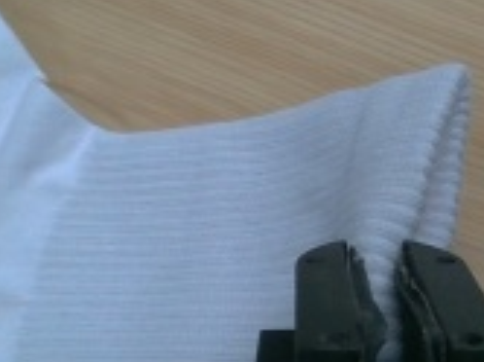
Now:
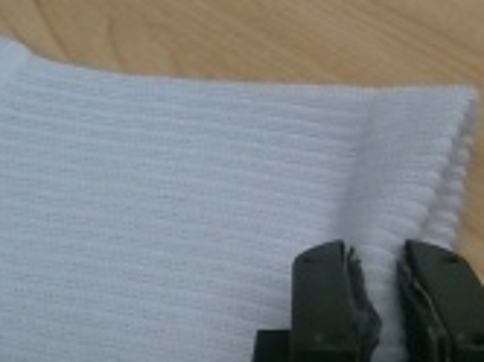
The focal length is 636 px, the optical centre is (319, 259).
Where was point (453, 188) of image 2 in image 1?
moved
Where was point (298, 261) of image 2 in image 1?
on the gripper
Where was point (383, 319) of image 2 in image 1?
moved
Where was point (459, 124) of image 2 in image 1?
moved
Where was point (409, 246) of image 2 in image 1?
on the gripper
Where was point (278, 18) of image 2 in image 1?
out of view
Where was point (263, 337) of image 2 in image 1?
on the gripper
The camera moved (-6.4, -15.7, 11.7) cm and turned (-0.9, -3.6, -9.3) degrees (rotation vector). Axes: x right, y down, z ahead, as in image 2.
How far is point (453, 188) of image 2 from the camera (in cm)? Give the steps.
In image 1: it moved, so can't triangulate
Depth by eye ≈ 11.0 cm
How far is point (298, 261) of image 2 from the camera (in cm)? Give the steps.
In image 1: it moves with the camera, so can't triangulate
Depth by eye ≈ 9.2 cm
